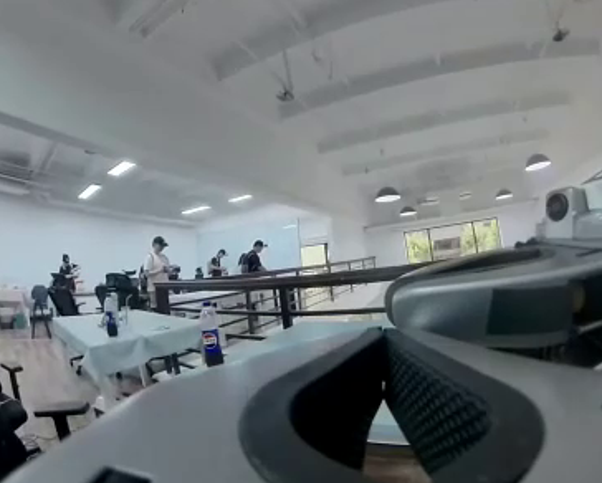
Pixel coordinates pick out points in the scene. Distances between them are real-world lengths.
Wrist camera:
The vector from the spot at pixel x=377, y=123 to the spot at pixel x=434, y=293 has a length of 203.3 in.
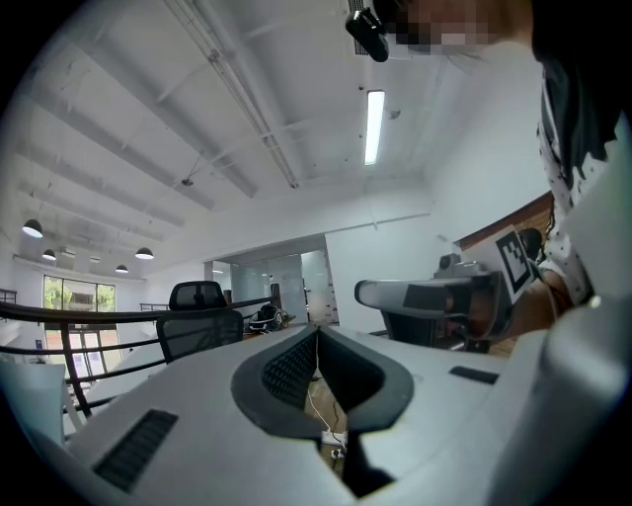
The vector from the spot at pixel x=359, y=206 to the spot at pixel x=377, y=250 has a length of 37.7 in.
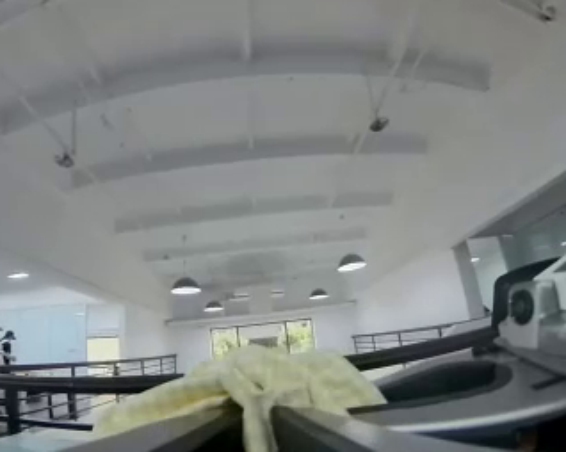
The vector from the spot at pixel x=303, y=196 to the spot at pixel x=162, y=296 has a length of 152.8 in.
